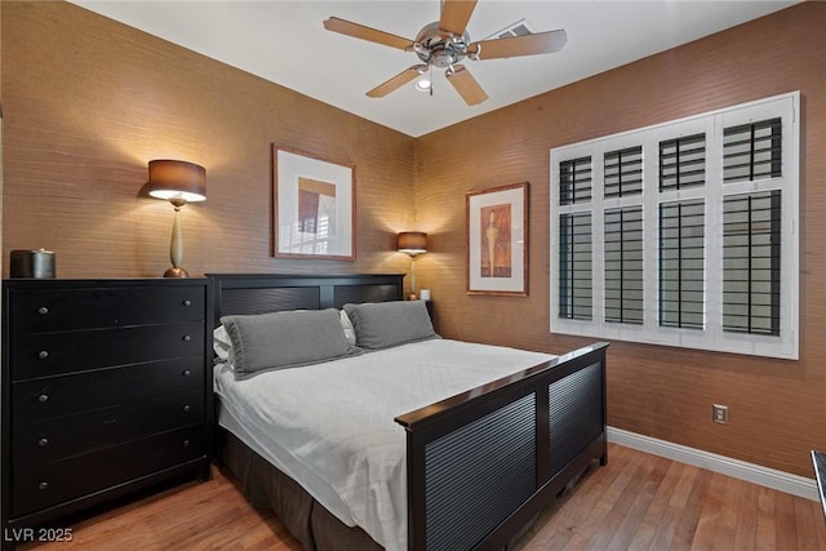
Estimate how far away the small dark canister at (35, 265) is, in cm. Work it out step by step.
Edges: (9, 263), (56, 263)
Actual size ≈ 23.8 cm
Apparent size = 56 - 9 = 47 px
Focal length ≈ 390 px
Depth = focal length · actual size / apparent size = 390 · 23.8 / 47 = 197.5 cm
